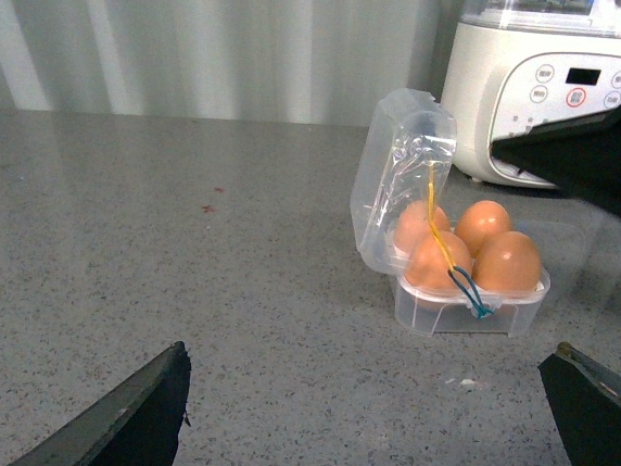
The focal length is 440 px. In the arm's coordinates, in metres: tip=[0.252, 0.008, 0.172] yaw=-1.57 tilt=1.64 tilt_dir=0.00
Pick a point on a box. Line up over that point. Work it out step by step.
Box: at (431, 313)
Spot straight below the gripper: below the picture
Gap right in the picture: about 0.059 m
Gap up in the picture: about 0.147 m
Picture right, in the arm's axes = (cos(yaw), sin(yaw)) = (cos(-1.57), sin(-1.57)) = (0.001, -1.000)
Picture up, in the arm's axes = (-sin(yaw), cos(yaw)) = (1.000, 0.001)
Move = gap right * picture right + gap up * picture up = 0.059 * (0.001, -1.000) + 0.147 * (1.000, 0.001) = (0.147, -0.059) m
New position = tip + move = (0.252, 0.008) + (0.147, -0.059) = (0.399, -0.051) m
Distance to move = sqrt(0.147^2 + (-0.059)^2) = 0.158 m
Lined up before moving (within 0.02 m)? 0.158 >= 0.02, so no
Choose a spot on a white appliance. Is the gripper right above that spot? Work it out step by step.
White appliance: at (545, 88)
Spot straight below the gripper: below the picture
Gap right in the picture: about 0.209 m
Gap up in the picture: about 0.378 m
Picture right, in the arm's axes = (cos(yaw), sin(yaw)) = (cos(-1.57), sin(-1.57)) = (0.001, -1.000)
Picture up, in the arm's axes = (-sin(yaw), cos(yaw)) = (1.000, 0.001)
Move = gap right * picture right + gap up * picture up = 0.209 * (0.001, -1.000) + 0.378 * (1.000, 0.001) = (0.378, -0.209) m
New position = tip + move = (0.252, 0.008) + (0.378, -0.209) = (0.630, -0.201) m
Distance to move = sqrt(0.378^2 + (-0.209)^2) = 0.432 m
Lined up (within 0.02 m)? 0.432 >= 0.02, so no
